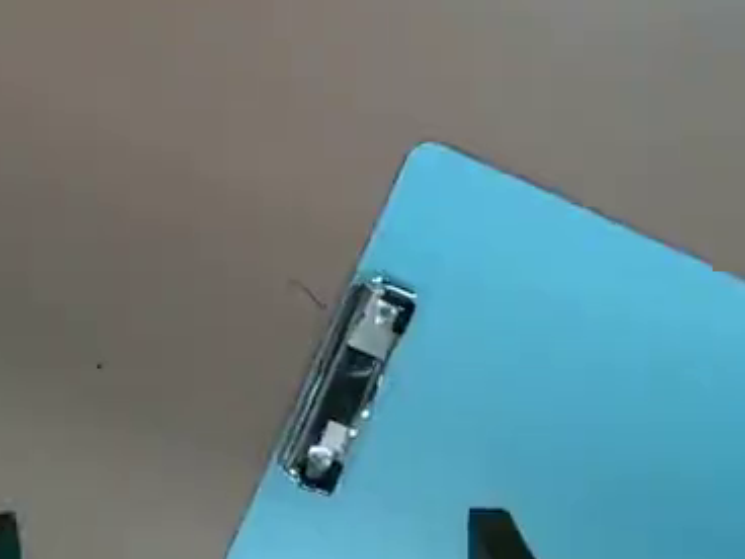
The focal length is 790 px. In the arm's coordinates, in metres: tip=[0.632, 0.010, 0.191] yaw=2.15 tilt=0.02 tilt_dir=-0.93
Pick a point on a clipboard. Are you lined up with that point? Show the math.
Clipboard: at (711, 456)
Where the gripper would land: (282, 319)
Error right in the image ~ 0.191 m
Error up in the image ~ -0.064 m
Image right, in the arm's axes = (cos(yaw), sin(yaw)) = (cos(2.15), sin(2.15)) = (-0.547, 0.837)
Image up, in the arm's axes = (-sin(yaw), cos(yaw)) = (-0.837, -0.547)
Move = error right * image right + error up * image up = 0.191 * (-0.547, 0.837) + (-0.064) * (-0.837, -0.547) = (-0.051, 0.195) m
New position = tip + move = (0.632, 0.010) + (-0.051, 0.195) = (0.581, 0.205) m
Distance to move = sqrt((-0.051)**2 + 0.195**2) = 0.202 m
Lined up (within 0.02 m)? 0.202 >= 0.02, so no
